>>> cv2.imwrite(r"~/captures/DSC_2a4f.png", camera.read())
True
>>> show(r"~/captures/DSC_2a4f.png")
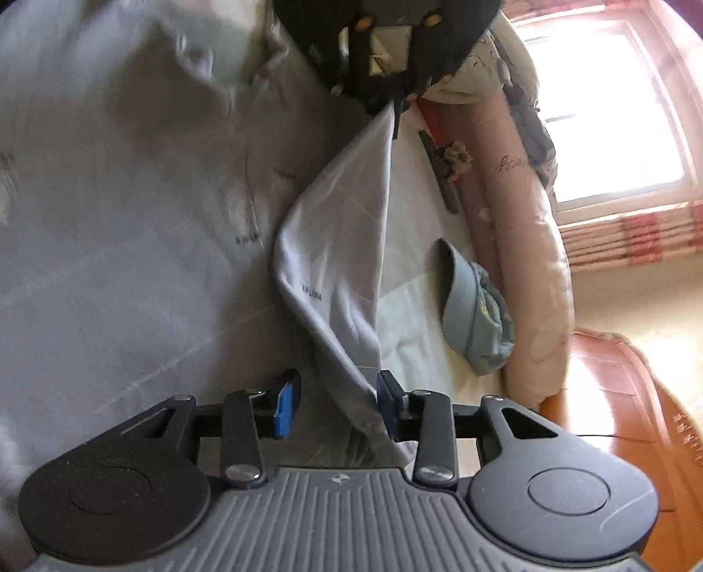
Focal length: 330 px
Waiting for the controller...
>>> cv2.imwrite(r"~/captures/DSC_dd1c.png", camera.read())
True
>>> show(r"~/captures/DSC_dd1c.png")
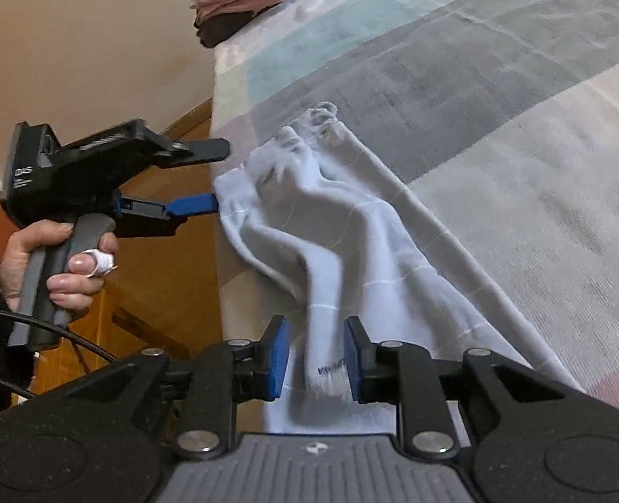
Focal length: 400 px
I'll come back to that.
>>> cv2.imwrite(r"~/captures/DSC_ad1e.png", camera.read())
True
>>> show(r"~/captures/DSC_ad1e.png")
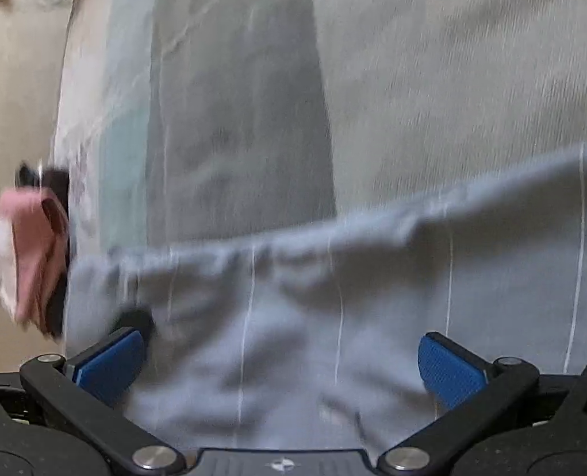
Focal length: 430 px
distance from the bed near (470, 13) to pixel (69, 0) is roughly 1780mm
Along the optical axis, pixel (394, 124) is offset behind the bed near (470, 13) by 31mm.
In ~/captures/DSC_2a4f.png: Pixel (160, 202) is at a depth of 122mm.
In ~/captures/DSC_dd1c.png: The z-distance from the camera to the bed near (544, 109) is 231mm.
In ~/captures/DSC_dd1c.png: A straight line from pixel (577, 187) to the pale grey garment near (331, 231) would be 156mm long.
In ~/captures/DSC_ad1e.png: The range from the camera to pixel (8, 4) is 1212mm.
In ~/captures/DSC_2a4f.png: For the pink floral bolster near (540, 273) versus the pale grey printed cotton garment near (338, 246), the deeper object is the pink floral bolster.
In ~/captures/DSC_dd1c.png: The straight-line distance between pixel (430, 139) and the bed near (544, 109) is 89mm.
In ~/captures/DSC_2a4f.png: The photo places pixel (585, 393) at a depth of 795mm.
